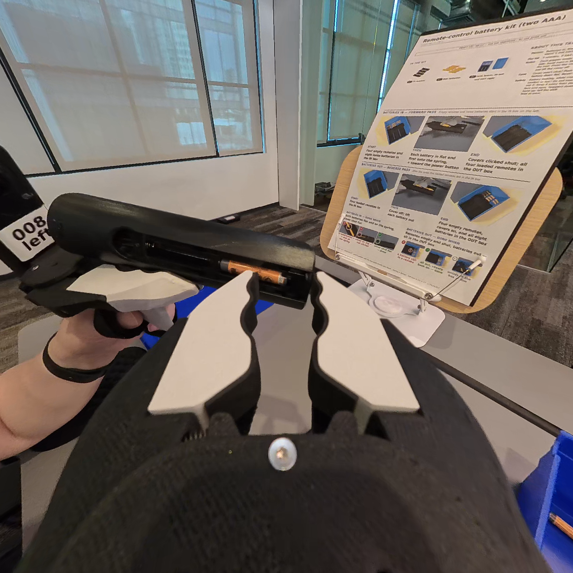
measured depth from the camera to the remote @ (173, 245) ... 15.2 cm
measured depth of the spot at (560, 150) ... 30.7 cm
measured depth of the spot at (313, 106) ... 313.7 cm
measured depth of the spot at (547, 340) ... 145.5 cm
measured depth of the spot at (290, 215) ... 344.9 cm
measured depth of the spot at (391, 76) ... 455.3 cm
